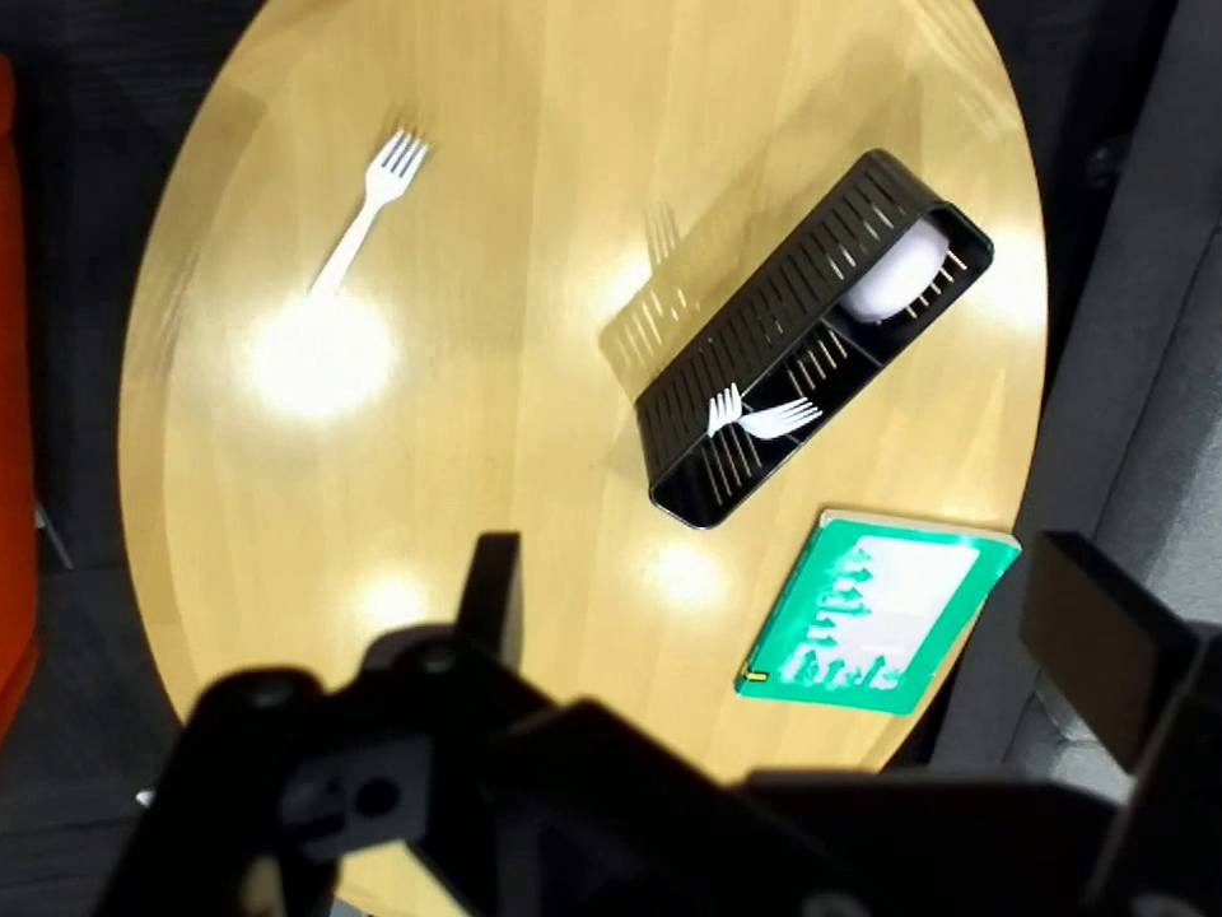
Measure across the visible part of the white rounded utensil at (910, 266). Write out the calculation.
True size ≈ 7.1 cm
Endpoints: (858, 320), (942, 234)
Size in pixels = √((942 - 858)² + (320 - 234)²) = 120 px
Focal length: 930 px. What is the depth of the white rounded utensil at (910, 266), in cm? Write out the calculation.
Depth = focal length · true size / size in pixels = 930 · 7.1 / 120 = 55.0 cm
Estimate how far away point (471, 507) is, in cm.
74.7
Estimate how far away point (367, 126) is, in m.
0.568
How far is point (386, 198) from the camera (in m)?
0.592
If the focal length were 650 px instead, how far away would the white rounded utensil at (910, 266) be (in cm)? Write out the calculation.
Depth = focal length · true size / size in pixels = 650 · 7.1 / 120 = 38.5 cm
